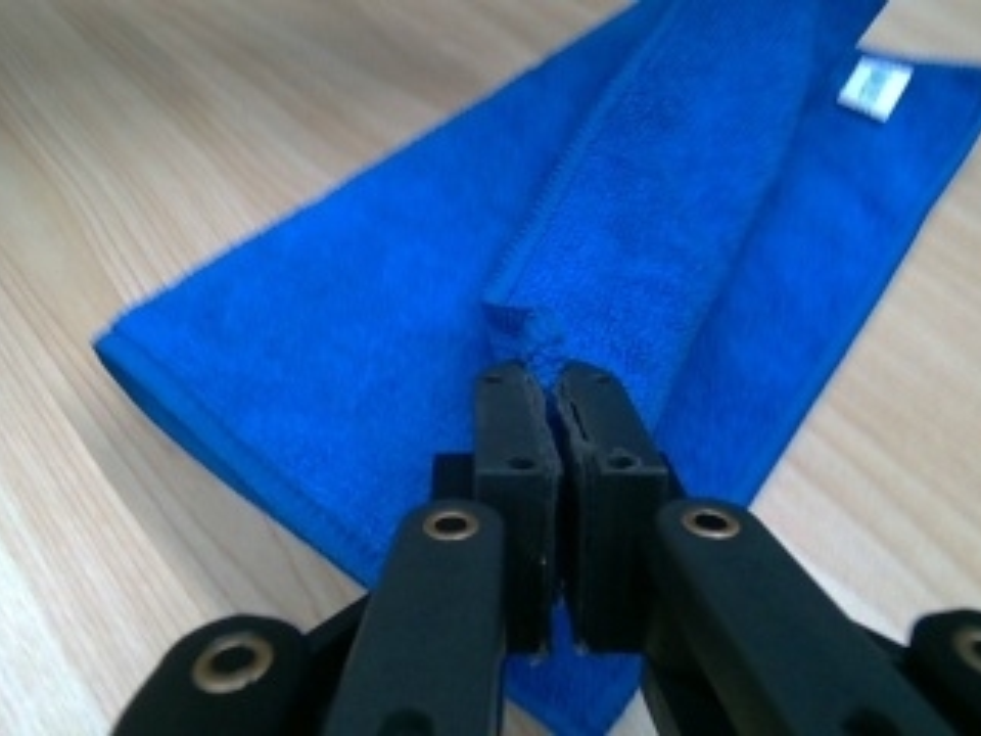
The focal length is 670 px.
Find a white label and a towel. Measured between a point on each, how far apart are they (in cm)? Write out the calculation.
White label: at (875, 84), depth ≈ 26.3 cm
Towel: at (452, 289), depth ≈ 18.3 cm
Offset in the image plane ≈ 18.9 cm
Depth offset = 26.3 − 18.3 = 8.0 cm
Total distance = √(offset in the image plane² + depth offset²) = √(18.9² + 8.0²) = 20.5 cm
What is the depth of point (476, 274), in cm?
18.6
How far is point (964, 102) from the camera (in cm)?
25.8
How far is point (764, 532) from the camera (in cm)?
6.9
